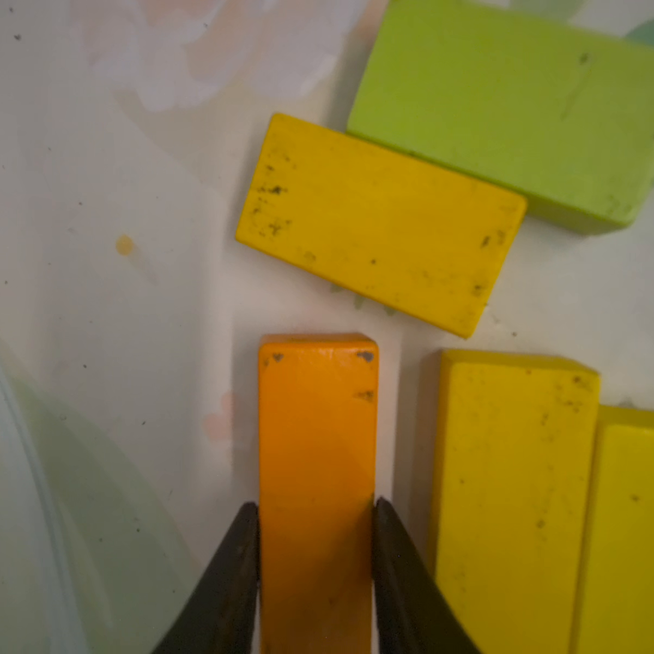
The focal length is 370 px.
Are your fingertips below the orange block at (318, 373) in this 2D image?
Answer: yes
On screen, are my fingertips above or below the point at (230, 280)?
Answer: below
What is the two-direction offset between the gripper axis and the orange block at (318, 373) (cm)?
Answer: 0.1 centimetres left / 3.7 centimetres up
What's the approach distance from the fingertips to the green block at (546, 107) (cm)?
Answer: 2.6 centimetres
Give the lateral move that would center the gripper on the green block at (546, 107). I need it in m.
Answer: 0.048 metres right
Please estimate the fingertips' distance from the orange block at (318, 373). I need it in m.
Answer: 0.038 metres
